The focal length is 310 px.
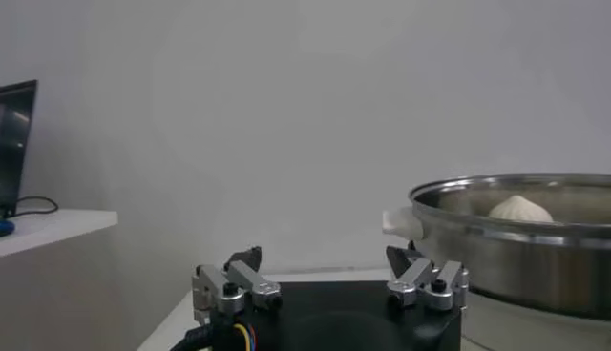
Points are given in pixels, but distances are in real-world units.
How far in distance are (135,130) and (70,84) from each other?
182mm

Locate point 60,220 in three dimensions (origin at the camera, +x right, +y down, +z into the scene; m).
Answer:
(-0.375, 0.064, 0.469)

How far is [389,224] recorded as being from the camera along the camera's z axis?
0.369 metres

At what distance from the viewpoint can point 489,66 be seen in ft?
2.099

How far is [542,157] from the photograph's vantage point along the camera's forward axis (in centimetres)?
66.1

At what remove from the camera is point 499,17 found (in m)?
0.624

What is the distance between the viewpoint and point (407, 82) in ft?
2.154

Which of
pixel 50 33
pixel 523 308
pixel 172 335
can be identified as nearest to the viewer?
pixel 523 308

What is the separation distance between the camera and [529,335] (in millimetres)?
261

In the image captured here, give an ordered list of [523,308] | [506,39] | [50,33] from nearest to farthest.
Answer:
[523,308] < [506,39] < [50,33]

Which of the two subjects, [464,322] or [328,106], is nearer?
[464,322]

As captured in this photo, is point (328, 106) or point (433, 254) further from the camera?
point (328, 106)

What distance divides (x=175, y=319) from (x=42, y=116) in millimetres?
580

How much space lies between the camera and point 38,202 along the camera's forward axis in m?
0.734

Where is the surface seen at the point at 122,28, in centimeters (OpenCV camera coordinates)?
(-41.0, -33.2, 68.6)

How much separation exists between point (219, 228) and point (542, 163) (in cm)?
72.9

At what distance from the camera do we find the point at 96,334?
2.641ft

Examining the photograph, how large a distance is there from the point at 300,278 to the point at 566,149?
0.633 m

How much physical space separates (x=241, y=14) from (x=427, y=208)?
0.573 m

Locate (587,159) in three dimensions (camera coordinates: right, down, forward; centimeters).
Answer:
(58.9, -3.9, 65.5)

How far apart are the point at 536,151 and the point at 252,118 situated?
2.009 feet

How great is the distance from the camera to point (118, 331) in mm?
800

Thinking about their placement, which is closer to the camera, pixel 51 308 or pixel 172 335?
pixel 172 335
